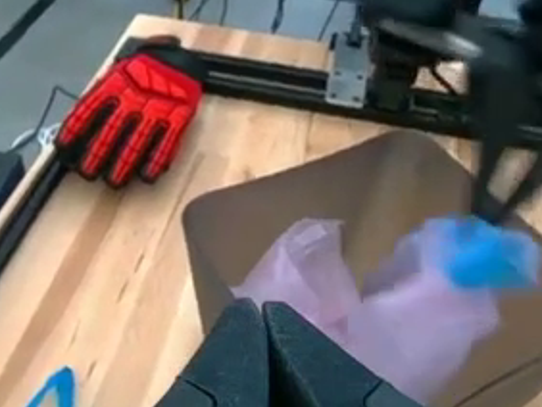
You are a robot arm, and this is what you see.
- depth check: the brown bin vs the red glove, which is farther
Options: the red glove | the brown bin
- the red glove
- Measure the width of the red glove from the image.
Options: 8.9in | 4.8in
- 4.8in
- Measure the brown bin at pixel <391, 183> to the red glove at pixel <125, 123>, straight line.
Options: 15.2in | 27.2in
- 15.2in
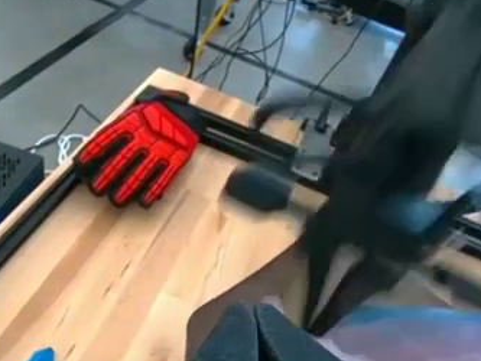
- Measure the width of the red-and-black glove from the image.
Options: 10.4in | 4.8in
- 4.8in
